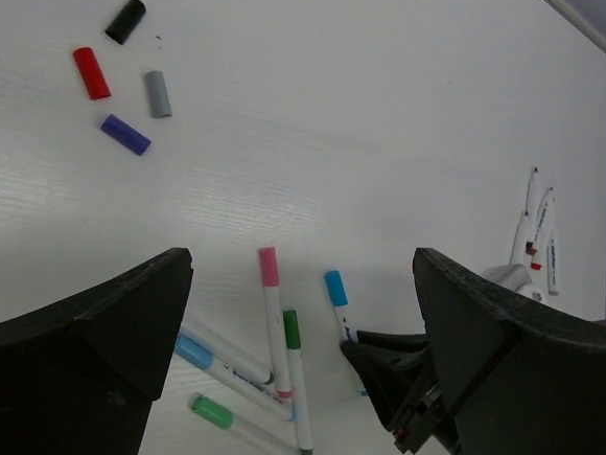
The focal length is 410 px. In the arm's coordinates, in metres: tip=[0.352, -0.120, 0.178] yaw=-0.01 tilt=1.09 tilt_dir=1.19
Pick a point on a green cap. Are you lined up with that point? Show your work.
Green cap: pixel (204, 407)
Spot straight below the gripper: (172, 250)
Offset right in the picture: about 0.024 m
Offset up in the picture: about -0.112 m
Picture right, in the arm's axes = (cos(yaw), sin(yaw)) = (cos(-0.01), sin(-0.01)) = (1.000, -0.010)
Picture up, in the arm's axes = (-sin(yaw), cos(yaw)) = (0.010, 1.000)
Move = offset right * picture right + offset up * picture up = 0.024 * (1.000, -0.010) + (-0.112) * (0.010, 1.000) = (0.023, -0.112) m
New position = tip + move = (0.352, -0.120) + (0.023, -0.112) = (0.375, -0.232) m
Length of the move = sqrt(0.023^2 + (-0.112)^2) = 0.114 m
Lined up (within 0.02 m)? 0.114 >= 0.02, so no
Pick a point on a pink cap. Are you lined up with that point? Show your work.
Pink cap: pixel (266, 253)
Spot straight below the gripper: (172, 250)
Offset right in the picture: about 0.072 m
Offset up in the picture: about -0.003 m
Picture right, in the arm's axes = (cos(yaw), sin(yaw)) = (cos(-0.01), sin(-0.01)) = (1.000, -0.010)
Picture up, in the arm's axes = (-sin(yaw), cos(yaw)) = (0.010, 1.000)
Move = offset right * picture right + offset up * picture up = 0.072 * (1.000, -0.010) + (-0.003) * (0.010, 1.000) = (0.072, -0.004) m
New position = tip + move = (0.352, -0.120) + (0.072, -0.004) = (0.424, -0.124) m
Length of the move = sqrt(0.072^2 + (-0.004)^2) = 0.072 m
Lined up (within 0.02 m)? 0.072 >= 0.02, so no
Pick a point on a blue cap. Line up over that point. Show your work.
Blue cap: pixel (333, 279)
Spot straight below the gripper: (172, 250)
Offset right in the picture: about 0.137 m
Offset up in the picture: about -0.027 m
Picture right, in the arm's axes = (cos(yaw), sin(yaw)) = (cos(-0.01), sin(-0.01)) = (1.000, -0.010)
Picture up, in the arm's axes = (-sin(yaw), cos(yaw)) = (0.010, 1.000)
Move = offset right * picture right + offset up * picture up = 0.137 * (1.000, -0.010) + (-0.027) * (0.010, 1.000) = (0.137, -0.028) m
New position = tip + move = (0.352, -0.120) + (0.137, -0.028) = (0.489, -0.148) m
Length of the move = sqrt(0.137^2 + (-0.028)^2) = 0.140 m
Lined up before moving (within 0.02 m)? 0.140 >= 0.02, so no
